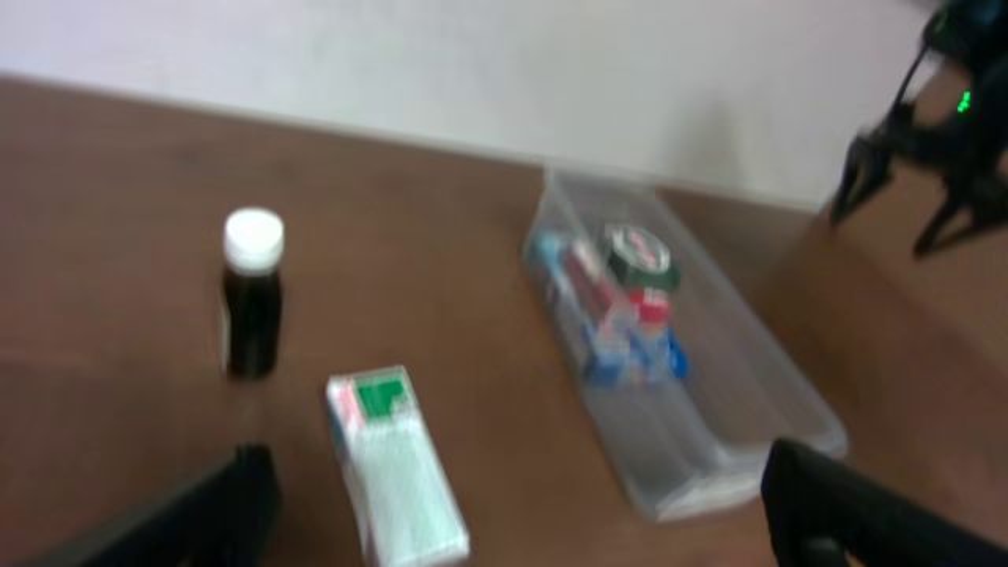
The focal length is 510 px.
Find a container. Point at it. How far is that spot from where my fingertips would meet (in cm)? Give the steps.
Where the fingertips would meet: at (500, 466), depth ≈ 9.5 cm
Container: at (690, 426), depth ≈ 30.2 cm
Forward = object depth − fingertip depth = 30.2 − 9.5 = 20.7 cm
Right of the fingertips ≈ 11.0 cm
Down from the fingertips ≈ 5.0 cm
Straight-line distance = √(forward² + right² + down²) = √(20.7² + 11.0² + 5.0²) = 24.0 cm
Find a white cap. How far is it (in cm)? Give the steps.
Pixel: (254, 227)
Edge pixels: (253, 208), (253, 274)
Apparent size = 274 − 208 = 66 px
Physical size ≈ 3.7 cm
Depth = focal length × physical size ÷ apparent size = 510 × 3.7 ÷ 66 = 28.6 cm
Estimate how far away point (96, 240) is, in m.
0.378
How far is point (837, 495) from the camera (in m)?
0.073
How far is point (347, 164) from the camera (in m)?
0.566
